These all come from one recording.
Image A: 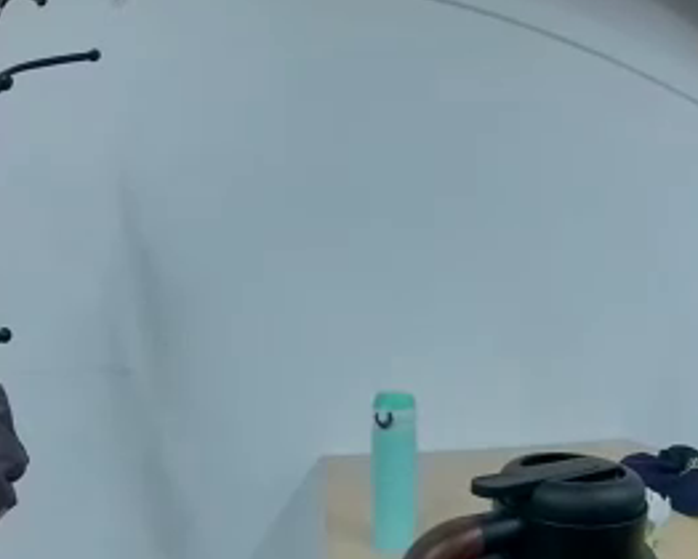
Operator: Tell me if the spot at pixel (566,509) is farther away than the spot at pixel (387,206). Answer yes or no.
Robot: no
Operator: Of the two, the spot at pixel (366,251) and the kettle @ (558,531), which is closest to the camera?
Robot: the kettle @ (558,531)
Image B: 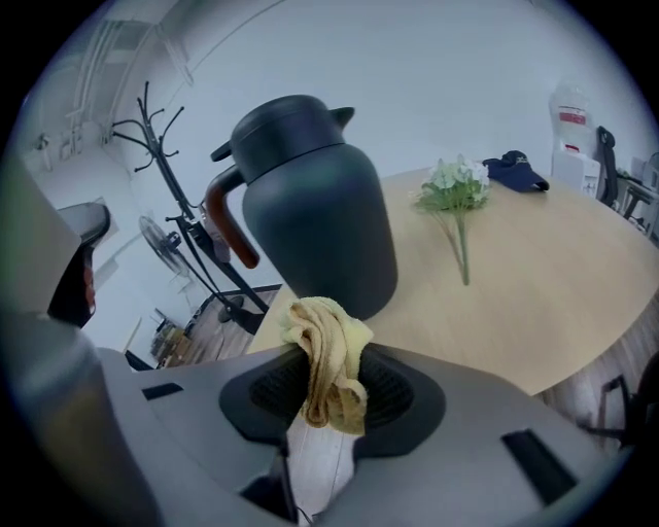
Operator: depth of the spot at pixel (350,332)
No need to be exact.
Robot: 90 millimeters
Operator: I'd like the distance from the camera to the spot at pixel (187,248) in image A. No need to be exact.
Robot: 1109 millimeters
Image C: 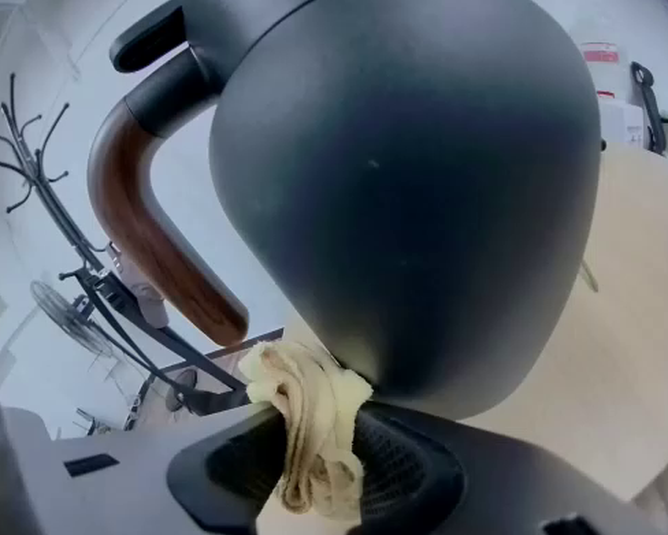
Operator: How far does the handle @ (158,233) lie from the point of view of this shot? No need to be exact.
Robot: 63 millimeters
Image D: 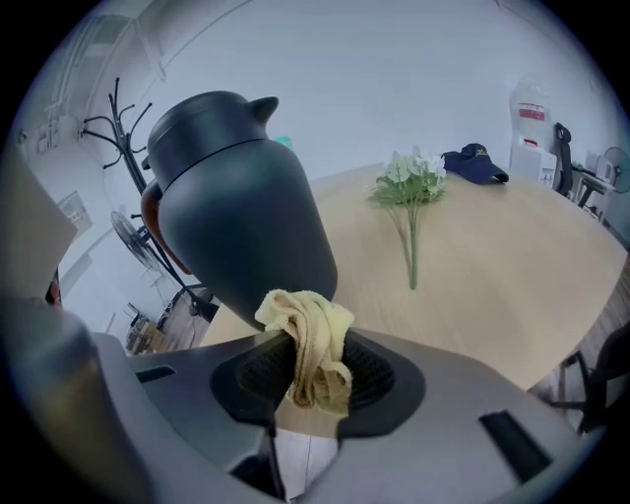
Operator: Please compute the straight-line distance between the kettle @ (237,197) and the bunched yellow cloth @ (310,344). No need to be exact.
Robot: 101 millimeters
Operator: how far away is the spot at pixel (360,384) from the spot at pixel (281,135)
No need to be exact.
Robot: 1099 millimeters
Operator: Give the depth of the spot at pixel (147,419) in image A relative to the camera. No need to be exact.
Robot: 1036 millimeters
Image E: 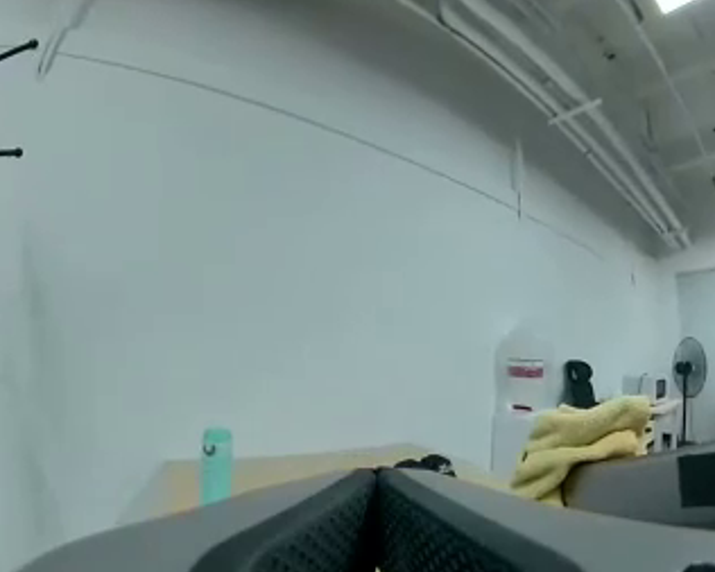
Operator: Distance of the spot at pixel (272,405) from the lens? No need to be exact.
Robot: 1272 millimeters
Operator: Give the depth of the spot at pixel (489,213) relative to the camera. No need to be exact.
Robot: 2182 millimeters
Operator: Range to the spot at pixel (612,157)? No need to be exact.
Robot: 2578 millimeters
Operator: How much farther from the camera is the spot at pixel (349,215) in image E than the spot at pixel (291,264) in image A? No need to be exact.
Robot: 458 millimeters
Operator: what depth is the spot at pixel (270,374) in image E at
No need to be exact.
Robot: 1290 millimeters
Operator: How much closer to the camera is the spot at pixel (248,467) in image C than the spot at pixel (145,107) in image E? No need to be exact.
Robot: 1106 millimeters
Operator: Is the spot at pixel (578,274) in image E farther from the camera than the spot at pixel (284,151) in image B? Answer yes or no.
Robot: yes
